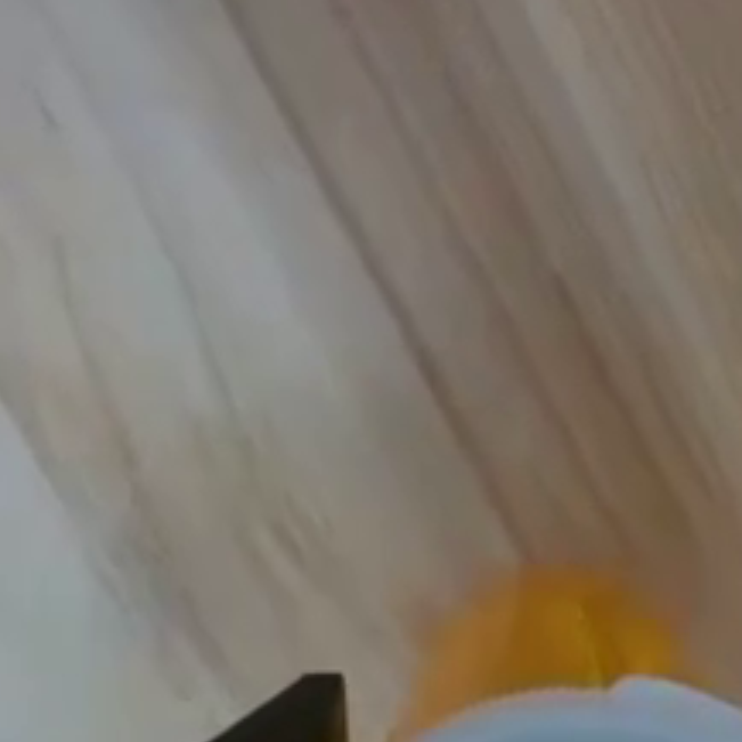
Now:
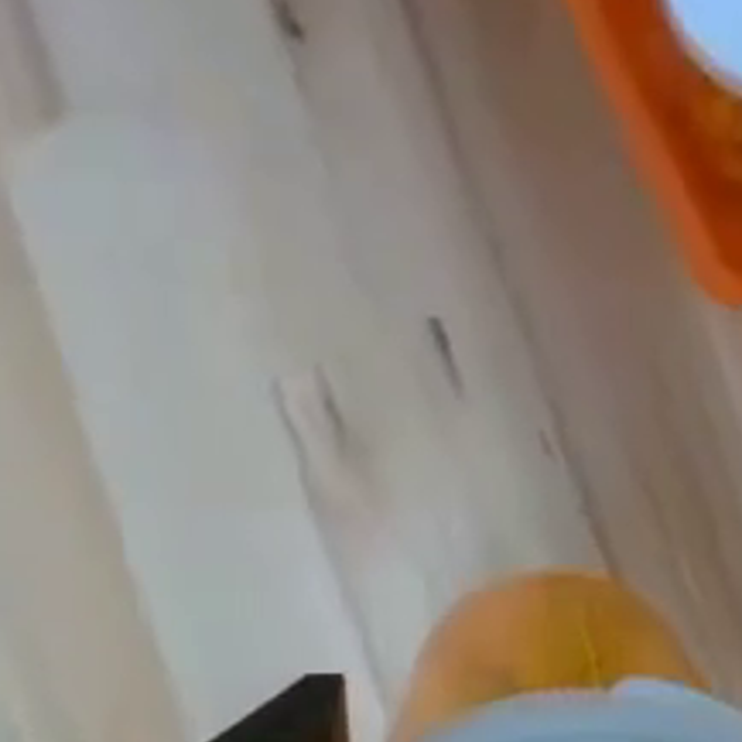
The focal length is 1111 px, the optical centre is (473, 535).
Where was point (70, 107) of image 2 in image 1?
out of view
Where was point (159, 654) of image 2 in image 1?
out of view
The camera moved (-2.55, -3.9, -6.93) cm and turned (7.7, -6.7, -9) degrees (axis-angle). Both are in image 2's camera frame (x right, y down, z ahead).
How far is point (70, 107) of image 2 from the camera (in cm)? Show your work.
Same point in image 1: out of view, so can't triangulate
Depth by eye ~ 24.1 cm
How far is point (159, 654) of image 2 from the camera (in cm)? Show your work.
Same point in image 1: out of view, so can't triangulate
Depth by eye ~ 24.2 cm
